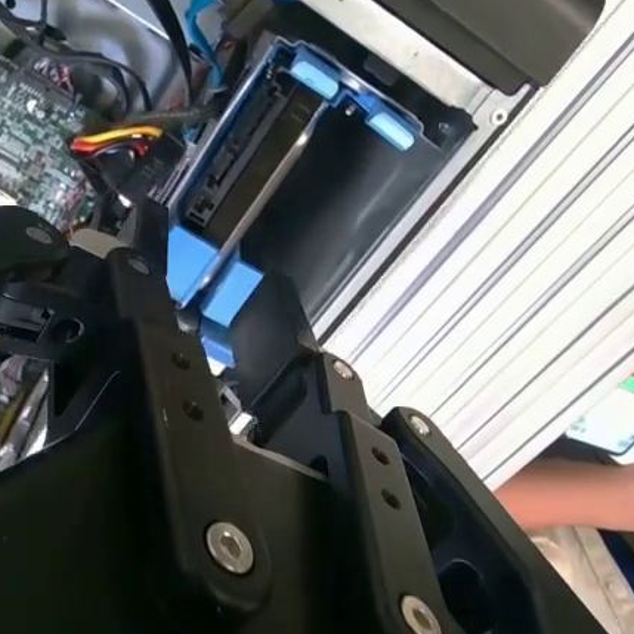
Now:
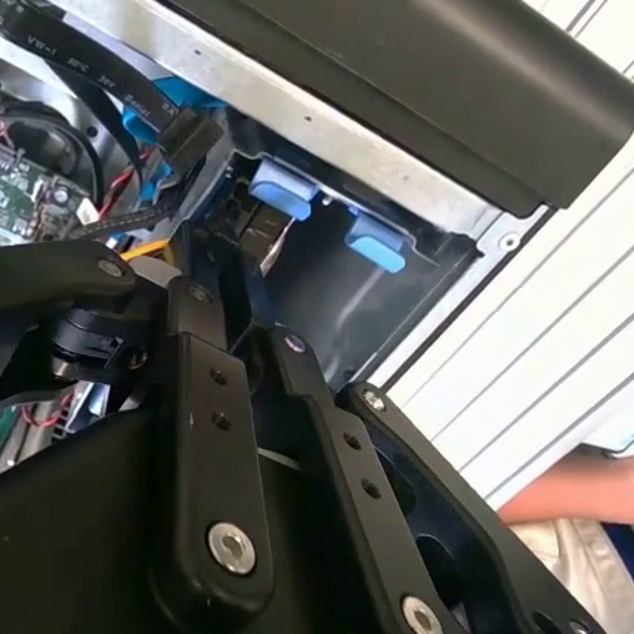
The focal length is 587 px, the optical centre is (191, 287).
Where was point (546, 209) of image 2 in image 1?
[528, 87]
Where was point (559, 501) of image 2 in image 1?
[558, 507]
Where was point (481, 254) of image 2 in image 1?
[475, 128]
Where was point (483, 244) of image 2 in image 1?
[478, 118]
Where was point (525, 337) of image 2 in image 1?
[524, 311]
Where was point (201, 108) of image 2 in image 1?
out of view
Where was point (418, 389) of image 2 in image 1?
[424, 358]
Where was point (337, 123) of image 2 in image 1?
[362, 3]
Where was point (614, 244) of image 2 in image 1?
[606, 222]
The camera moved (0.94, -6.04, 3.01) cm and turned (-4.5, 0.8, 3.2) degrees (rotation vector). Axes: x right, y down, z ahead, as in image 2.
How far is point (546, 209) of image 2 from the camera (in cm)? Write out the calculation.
Match in image 1: (528, 87)
Lens distortion: small
Without the rotation = (528, 87) rotated by (4.5, -0.8, -3.2) degrees = (514, 17)
Disparity in y = 17 - 209 = -192 px
Pixels from centre = 17 - 287 = -270 px
Depth = (focal length * move down - pixels from centre * move ahead) / disparity = (587 * (-6.04) - (-270) * 3.01) / (-192) = (-3545.48 - (-812.7)) / (-192) = -2732.78 / (-192) = 14.2 cm
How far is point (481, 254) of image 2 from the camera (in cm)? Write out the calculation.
Match in image 1: (475, 128)
Lens distortion: small
Without the rotation = (475, 128) rotated by (4.5, -0.8, -3.2) degrees = (461, 63)
Disparity in y = 63 - 254 = -191 px
Pixels from centre = 63 - 287 = -224 px
Depth = (focal length * move down - pixels from centre * move ahead) / disparity = (587 * (-6.04) - (-224) * 3.01) / (-191) = (-3545.48 - (-674.24)) / (-191) = -2871.24 / (-191) = 15.0 cm
